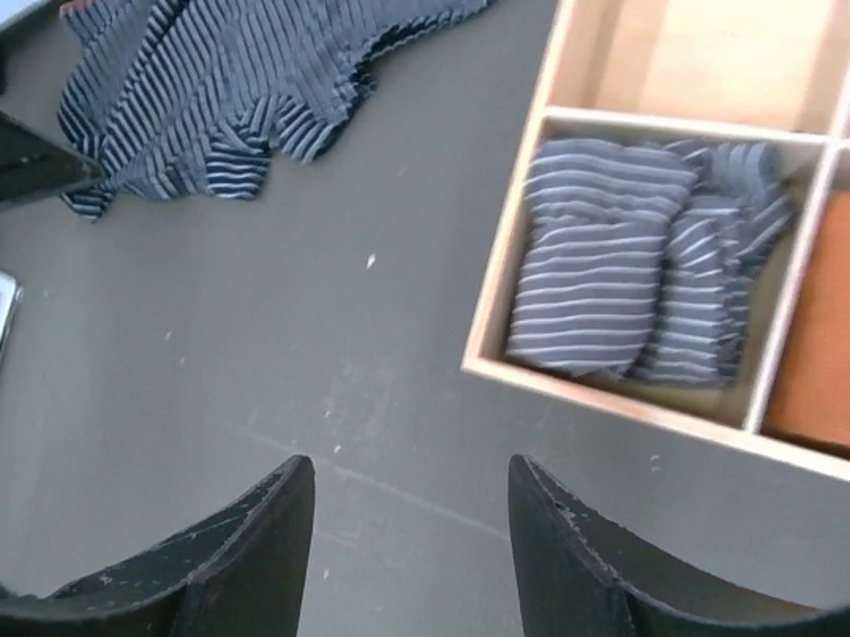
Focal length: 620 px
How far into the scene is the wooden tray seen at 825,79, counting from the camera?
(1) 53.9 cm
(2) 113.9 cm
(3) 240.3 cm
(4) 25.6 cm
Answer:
4
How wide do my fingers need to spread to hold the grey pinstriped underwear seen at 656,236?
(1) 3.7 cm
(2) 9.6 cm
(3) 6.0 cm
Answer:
2
